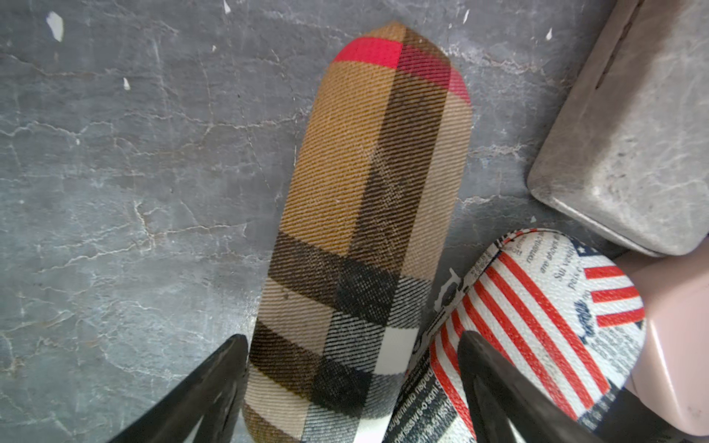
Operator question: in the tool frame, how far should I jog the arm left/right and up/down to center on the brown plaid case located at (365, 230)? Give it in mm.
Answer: Right by 4 mm / up by 47 mm
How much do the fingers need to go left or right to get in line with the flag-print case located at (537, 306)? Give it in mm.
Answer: Right by 69 mm
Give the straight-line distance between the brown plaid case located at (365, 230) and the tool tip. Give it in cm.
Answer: 4.8 cm
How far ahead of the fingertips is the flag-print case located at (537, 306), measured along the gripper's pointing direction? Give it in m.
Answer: 0.006 m
